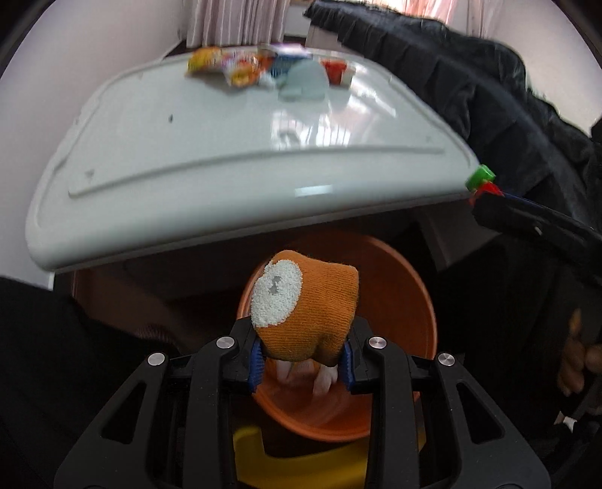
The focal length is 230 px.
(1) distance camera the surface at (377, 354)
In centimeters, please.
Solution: 7.1 centimeters from the camera.
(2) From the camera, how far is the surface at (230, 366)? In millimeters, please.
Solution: I'd say 69 millimeters.
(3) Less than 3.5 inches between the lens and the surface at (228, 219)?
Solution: no
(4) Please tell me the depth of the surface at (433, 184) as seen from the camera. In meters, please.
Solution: Its depth is about 0.236 meters.
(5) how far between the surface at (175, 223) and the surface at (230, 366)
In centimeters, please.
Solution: 12.3 centimeters or so.
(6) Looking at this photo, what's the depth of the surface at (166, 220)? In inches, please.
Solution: About 5.9 inches.
